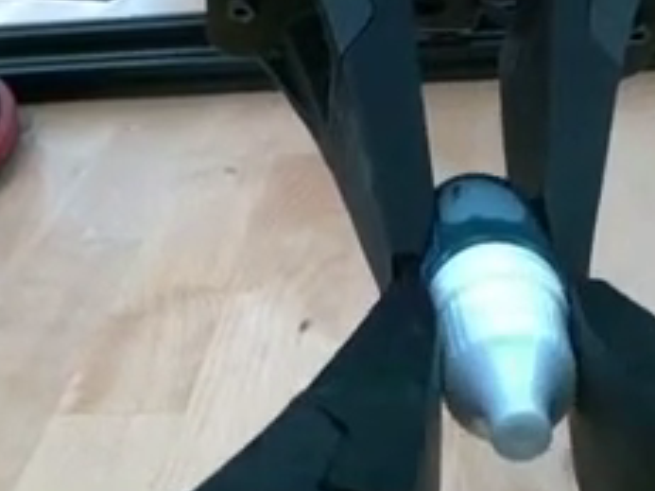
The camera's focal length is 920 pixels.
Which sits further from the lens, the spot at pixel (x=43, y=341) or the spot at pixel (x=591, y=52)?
spot at pixel (x=43, y=341)
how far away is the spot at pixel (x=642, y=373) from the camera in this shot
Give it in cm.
7.8
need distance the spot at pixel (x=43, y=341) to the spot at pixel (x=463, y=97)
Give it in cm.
23.5
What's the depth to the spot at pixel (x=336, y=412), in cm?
7.4
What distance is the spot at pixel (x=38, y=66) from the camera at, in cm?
52.9
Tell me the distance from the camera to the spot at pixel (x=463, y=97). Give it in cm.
46.9
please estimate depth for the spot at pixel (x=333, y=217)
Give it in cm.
40.1
